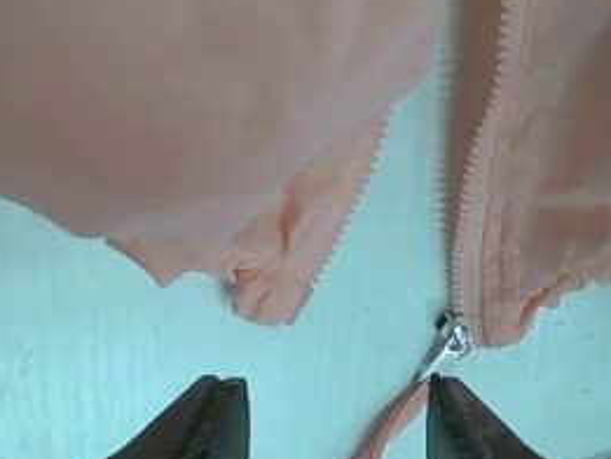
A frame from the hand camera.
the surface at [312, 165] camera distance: 10 inches.
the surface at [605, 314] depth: 14 inches.
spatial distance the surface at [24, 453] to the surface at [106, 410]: 1 inch.
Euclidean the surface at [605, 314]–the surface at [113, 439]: 8 inches.
